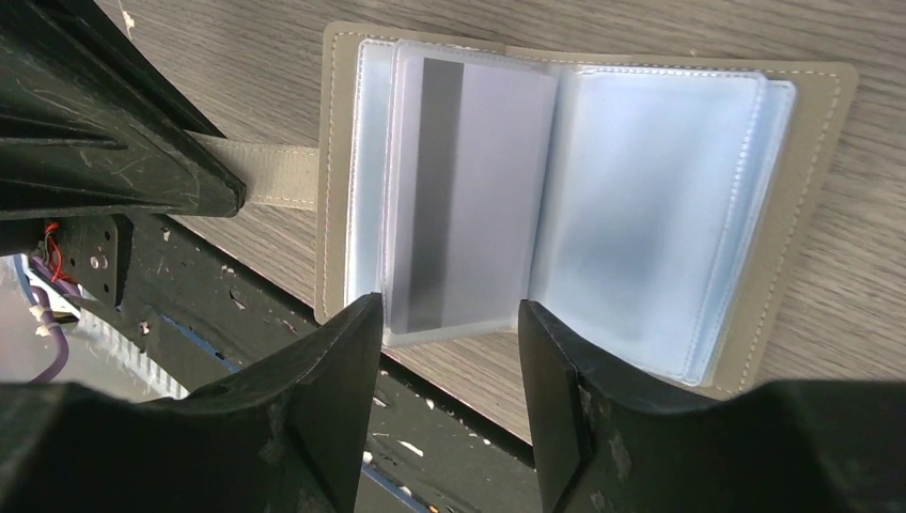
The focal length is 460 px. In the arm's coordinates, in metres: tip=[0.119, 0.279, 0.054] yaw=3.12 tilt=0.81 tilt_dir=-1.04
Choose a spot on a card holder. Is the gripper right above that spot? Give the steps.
Card holder: pixel (561, 181)
Where the gripper would land: (455, 304)
Gap right in the image ≈ 0.027 m
Gap up in the image ≈ 0.041 m
Image right, in the arm's axes = (cos(yaw), sin(yaw)) = (cos(3.12), sin(3.12)) = (-1.000, 0.022)
Image up, in the arm's axes = (-sin(yaw), cos(yaw)) = (-0.022, -1.000)
Move = gap right × image right + gap up × image up = 0.027 × (-1.000, 0.022) + 0.041 × (-0.022, -1.000) = (-0.028, -0.040) m
Goal = tip + move = (0.119, 0.279) + (-0.028, -0.040) = (0.091, 0.239) m
Distance to move = √((-0.028)² + (-0.040)²) = 0.049 m
Lined up (within 0.02 m)? 0.049 ≥ 0.02, so no
